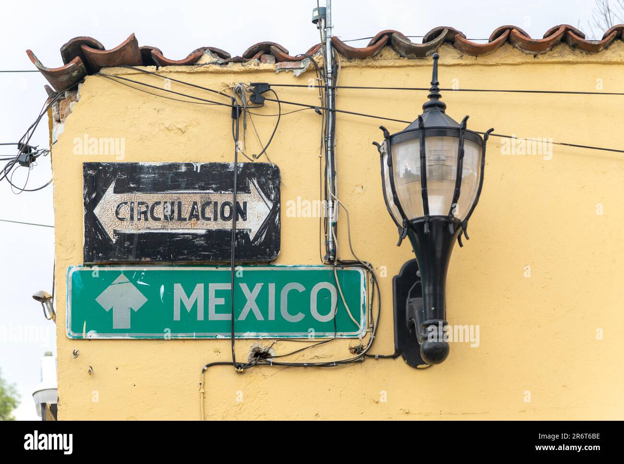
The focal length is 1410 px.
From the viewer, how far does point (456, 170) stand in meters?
7.70

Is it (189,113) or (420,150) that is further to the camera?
(189,113)

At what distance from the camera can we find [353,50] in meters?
9.17

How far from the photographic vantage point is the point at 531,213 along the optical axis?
9.02 meters

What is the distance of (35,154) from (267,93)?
1611mm

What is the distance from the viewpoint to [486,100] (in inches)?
366

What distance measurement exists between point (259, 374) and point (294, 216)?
41.5 inches

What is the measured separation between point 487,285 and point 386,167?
48.3 inches

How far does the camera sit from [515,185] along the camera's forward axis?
9070 mm

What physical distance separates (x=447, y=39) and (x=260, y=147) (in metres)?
1.44

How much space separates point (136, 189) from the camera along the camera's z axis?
880 centimetres

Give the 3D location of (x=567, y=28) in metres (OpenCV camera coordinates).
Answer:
(1.67, -1.33, 9.23)

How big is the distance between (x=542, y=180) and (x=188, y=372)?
2.58m

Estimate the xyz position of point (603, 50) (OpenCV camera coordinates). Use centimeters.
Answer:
(194, -120, 937)

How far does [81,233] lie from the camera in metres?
8.72

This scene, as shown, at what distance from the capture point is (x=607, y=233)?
895 cm

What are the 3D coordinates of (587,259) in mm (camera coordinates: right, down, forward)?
(1734, 171, 8883)

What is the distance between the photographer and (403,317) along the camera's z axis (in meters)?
8.63

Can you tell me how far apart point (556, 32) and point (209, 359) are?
3.11m
